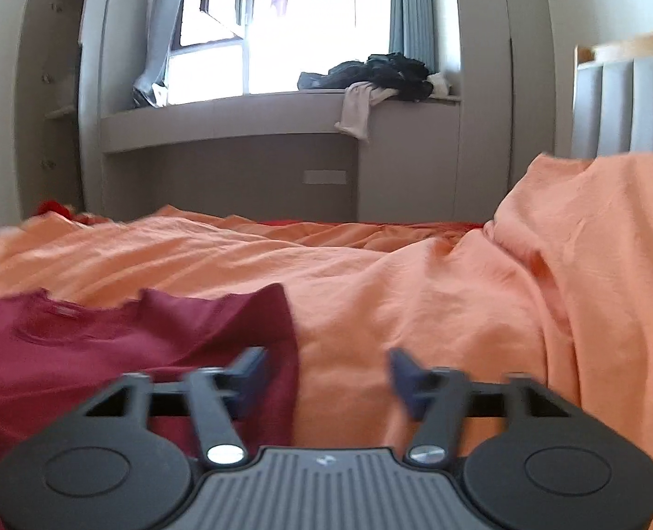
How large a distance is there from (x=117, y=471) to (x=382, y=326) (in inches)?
6.54

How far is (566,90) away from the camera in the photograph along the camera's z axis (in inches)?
48.20

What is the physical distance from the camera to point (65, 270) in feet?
1.187

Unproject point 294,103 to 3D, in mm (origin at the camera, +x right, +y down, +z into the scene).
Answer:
(-147, -729, 1438)

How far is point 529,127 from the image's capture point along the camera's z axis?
1.390m

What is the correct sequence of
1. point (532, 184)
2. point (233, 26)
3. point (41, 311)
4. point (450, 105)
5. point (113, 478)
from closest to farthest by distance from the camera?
point (113, 478), point (41, 311), point (532, 184), point (450, 105), point (233, 26)

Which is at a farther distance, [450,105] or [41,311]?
[450,105]

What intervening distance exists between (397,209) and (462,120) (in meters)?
0.535

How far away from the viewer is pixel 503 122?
55.01 inches

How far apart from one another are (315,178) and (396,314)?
1.947m

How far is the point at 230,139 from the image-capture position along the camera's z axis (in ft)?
6.524

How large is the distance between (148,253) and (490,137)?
1.547 m

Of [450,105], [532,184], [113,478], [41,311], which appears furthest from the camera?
[450,105]

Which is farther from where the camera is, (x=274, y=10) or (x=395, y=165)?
(x=274, y=10)

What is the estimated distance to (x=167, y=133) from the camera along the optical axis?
58.88 inches

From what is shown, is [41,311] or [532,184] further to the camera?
[532,184]

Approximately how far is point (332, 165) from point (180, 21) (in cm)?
154.6

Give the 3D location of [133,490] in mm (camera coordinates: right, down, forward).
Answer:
(-34, 40, 44)

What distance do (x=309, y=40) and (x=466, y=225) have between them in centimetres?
175.5

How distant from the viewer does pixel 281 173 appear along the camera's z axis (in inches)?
81.26

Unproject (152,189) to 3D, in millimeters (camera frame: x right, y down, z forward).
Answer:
(-1172, -514, 2082)

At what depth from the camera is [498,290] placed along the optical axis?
237 millimetres

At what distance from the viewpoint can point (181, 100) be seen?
6.747 feet
